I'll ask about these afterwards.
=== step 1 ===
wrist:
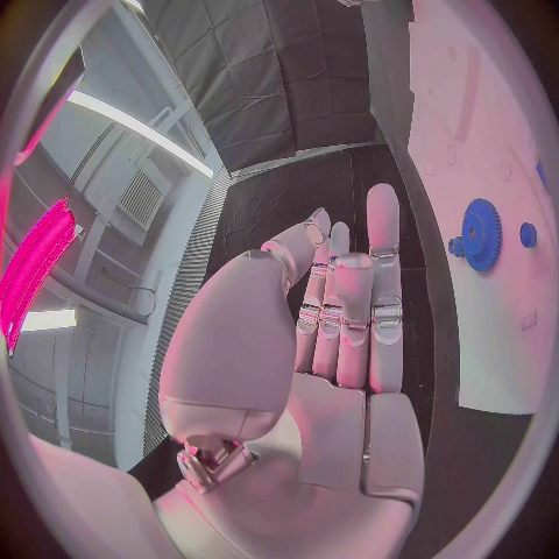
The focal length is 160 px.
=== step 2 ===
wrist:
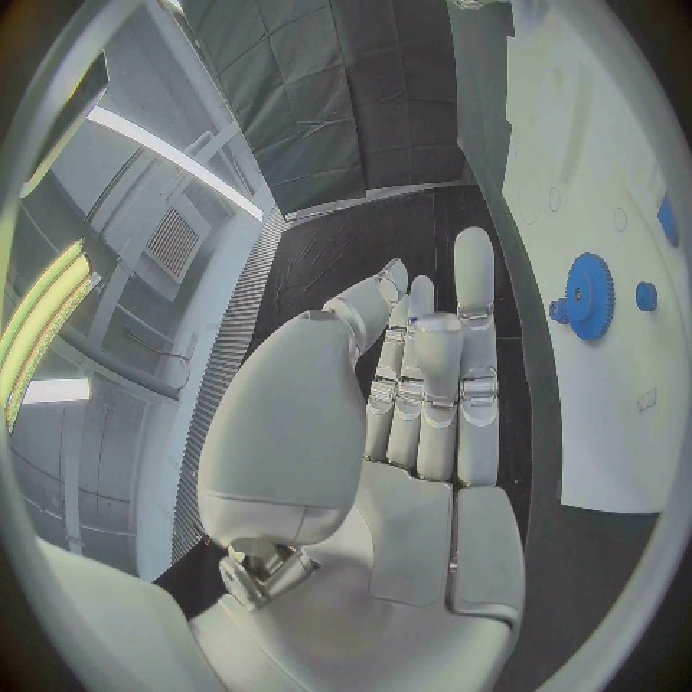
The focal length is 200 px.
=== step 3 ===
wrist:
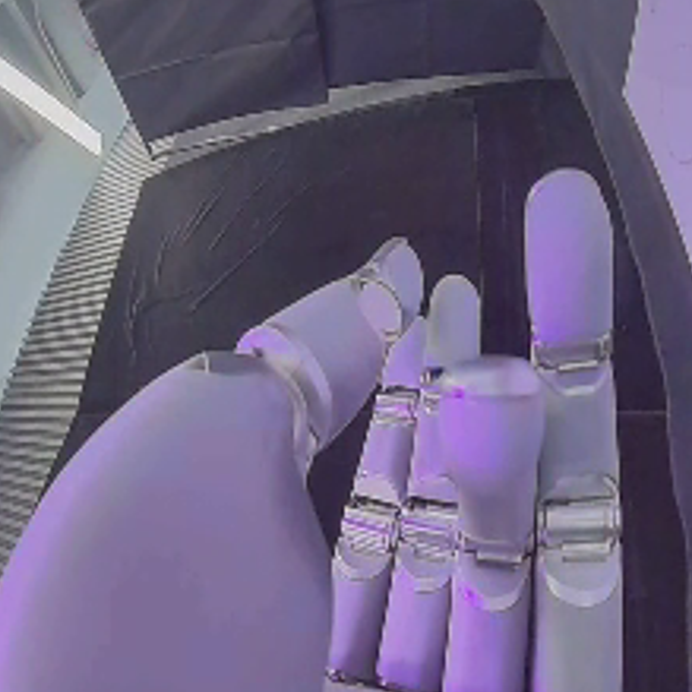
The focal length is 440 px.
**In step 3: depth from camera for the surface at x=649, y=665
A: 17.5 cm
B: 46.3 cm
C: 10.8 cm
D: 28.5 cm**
B: 46.3 cm

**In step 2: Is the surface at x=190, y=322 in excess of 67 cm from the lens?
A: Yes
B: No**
A: Yes

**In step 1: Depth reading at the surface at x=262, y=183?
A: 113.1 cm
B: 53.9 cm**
A: 113.1 cm

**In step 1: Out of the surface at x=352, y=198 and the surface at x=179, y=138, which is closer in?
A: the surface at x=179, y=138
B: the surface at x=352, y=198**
B: the surface at x=352, y=198

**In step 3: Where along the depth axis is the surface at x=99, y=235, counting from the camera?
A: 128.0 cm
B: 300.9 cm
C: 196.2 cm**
A: 128.0 cm

